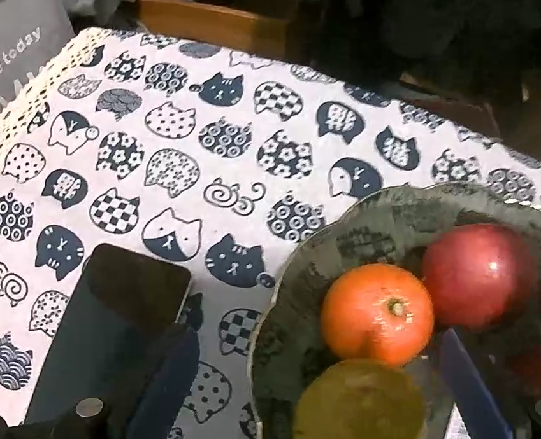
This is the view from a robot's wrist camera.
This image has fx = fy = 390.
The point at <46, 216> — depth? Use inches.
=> I'd estimate 10.2in.
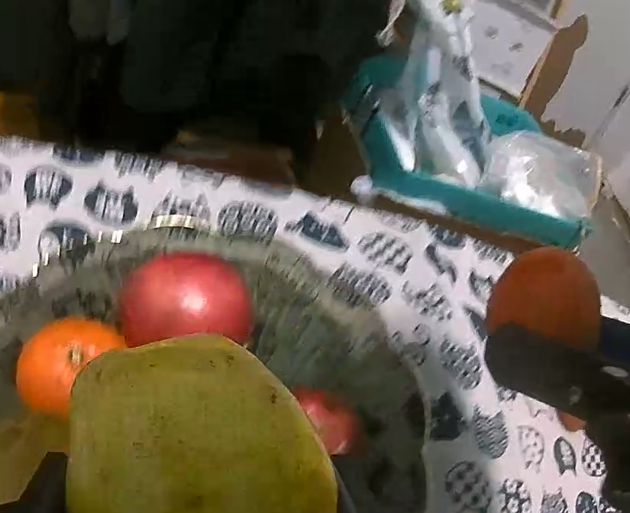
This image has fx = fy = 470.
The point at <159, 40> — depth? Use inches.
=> I'd estimate 17.3in.
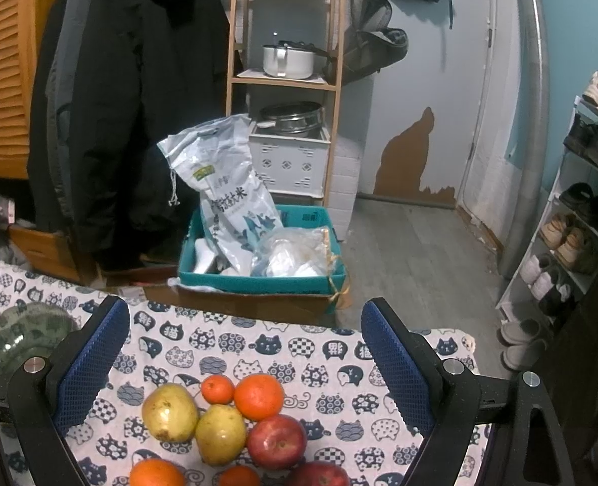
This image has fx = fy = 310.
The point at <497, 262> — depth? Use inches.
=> I'd estimate 54.7in.
